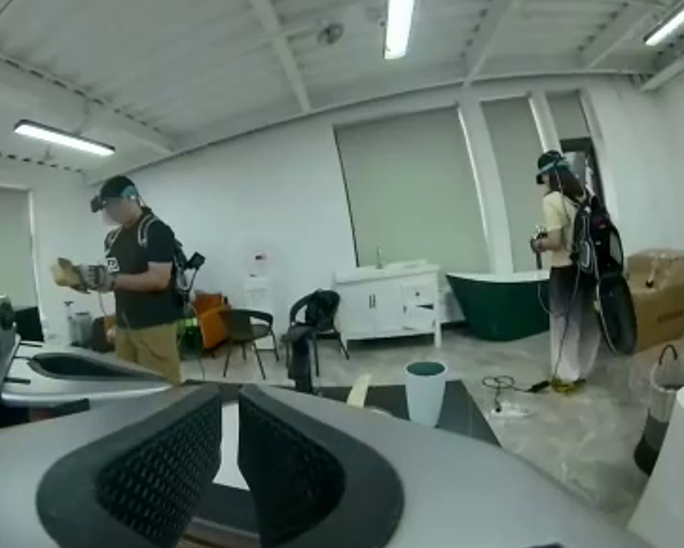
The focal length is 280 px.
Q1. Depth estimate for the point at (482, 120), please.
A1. It's roughly 3.24 m from the lens.

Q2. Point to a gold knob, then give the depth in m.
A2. I'd need a view that shows the gold knob, and this one doesn't.

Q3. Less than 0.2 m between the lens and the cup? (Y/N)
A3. N

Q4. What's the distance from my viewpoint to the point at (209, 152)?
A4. Around 3.32 m.

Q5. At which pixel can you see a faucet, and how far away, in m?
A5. (300, 361), 0.71 m

